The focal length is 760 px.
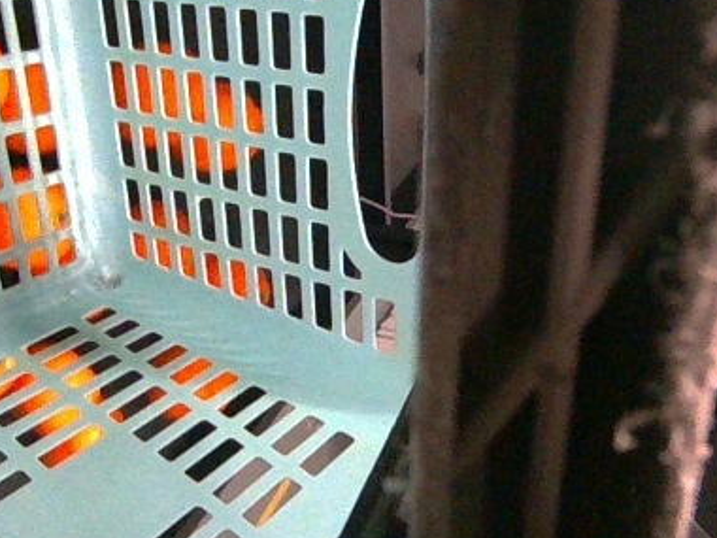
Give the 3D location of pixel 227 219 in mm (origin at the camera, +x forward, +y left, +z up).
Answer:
(320, 55, 21)

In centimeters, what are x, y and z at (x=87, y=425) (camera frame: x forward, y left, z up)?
(30.3, 10.4, -6.0)

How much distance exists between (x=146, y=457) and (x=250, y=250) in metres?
0.089

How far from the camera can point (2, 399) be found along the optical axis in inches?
12.50

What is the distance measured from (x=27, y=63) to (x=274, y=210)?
12.2 cm

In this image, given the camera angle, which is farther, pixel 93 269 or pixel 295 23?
pixel 93 269

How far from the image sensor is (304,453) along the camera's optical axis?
290mm

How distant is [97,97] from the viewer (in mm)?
328

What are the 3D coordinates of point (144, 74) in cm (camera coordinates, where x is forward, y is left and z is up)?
(32.1, 9.1, 8.3)

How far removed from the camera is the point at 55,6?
1.030 feet

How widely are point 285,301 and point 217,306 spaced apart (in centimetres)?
3.7

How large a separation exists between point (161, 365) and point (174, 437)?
0.210ft

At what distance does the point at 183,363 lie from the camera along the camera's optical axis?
0.331 metres

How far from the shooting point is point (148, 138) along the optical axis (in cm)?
33.9

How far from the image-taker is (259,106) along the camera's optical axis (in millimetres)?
288

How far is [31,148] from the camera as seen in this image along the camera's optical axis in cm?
32.7

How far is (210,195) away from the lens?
0.318 meters

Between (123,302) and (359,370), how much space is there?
0.123 meters

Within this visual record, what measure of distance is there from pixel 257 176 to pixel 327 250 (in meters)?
0.041
